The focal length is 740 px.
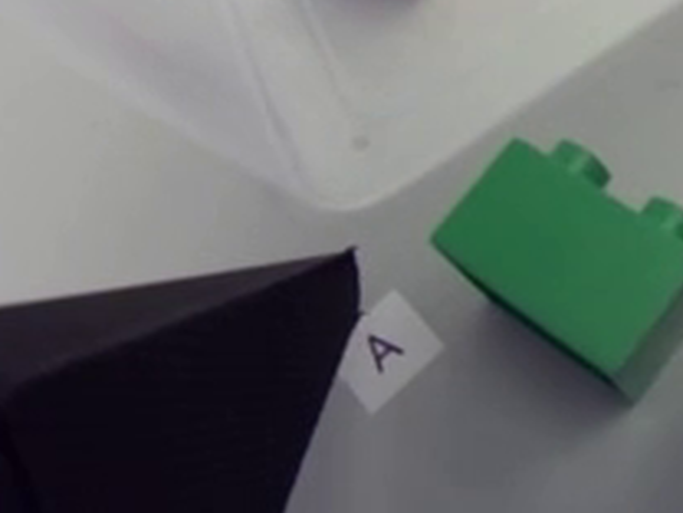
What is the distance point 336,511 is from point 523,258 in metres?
0.063

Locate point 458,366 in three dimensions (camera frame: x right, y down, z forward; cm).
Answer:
(1.9, 1.9, 12.4)

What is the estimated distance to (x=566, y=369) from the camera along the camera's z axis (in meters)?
0.116

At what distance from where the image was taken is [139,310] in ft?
0.242

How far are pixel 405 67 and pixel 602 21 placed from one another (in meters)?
0.041

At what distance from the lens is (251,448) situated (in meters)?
0.085

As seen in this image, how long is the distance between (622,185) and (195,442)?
0.274 ft

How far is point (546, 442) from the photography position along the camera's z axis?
0.114 m

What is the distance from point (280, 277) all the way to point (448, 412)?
46 millimetres

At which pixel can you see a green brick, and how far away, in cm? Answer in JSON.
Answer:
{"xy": [579, 254], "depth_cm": 8.6}

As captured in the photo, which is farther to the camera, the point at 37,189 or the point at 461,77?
the point at 37,189

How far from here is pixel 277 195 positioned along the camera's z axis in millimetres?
151

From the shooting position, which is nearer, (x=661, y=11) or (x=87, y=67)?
(x=661, y=11)

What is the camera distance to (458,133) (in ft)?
0.448

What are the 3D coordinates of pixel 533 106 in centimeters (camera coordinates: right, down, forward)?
(3.5, -2.7, 13.2)

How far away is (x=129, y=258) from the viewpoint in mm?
163

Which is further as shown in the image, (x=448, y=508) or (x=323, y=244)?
(x=323, y=244)

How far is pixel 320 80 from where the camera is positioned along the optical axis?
15.5 cm

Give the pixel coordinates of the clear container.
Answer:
(241, 34)
